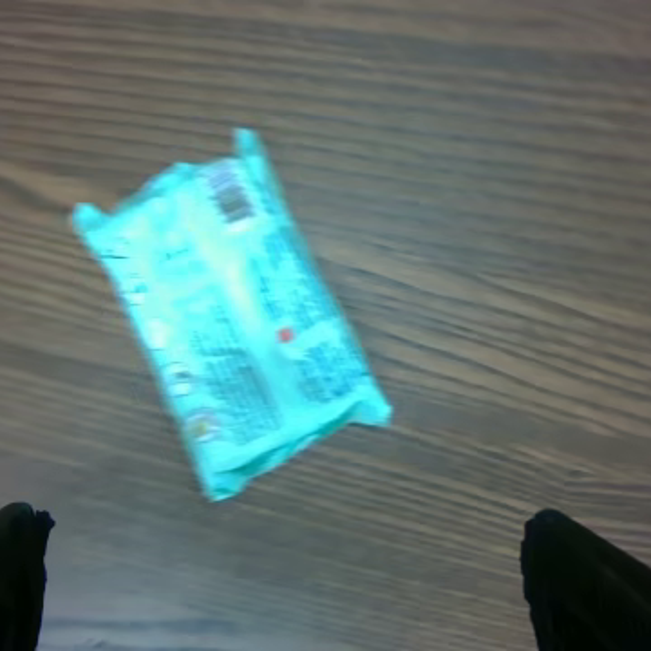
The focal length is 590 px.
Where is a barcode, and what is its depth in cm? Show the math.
Pixel: (228, 196)
Edge pixels: (213, 164), (241, 219)
Span in pixels = sqrt((241 - 213)^2 + (219 - 164)^2) = 62 px
True span ≈ 2.5 cm
Depth = focal length * true span / span in pixels = 590 * 2.5 / 62 = 23.8 cm
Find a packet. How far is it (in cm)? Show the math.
Pixel: (198, 246)
Edge pixels: (162, 175), (297, 451)
Span in pixels = sqrt((297 - 162)^2 + (451 - 175)^2) = 307 px
True span ≈ 12.2 cm
Depth = focal length * true span / span in pixels = 590 * 12.2 / 307 = 23.4 cm
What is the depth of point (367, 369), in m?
0.227
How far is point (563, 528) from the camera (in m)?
0.084
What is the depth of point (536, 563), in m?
0.091
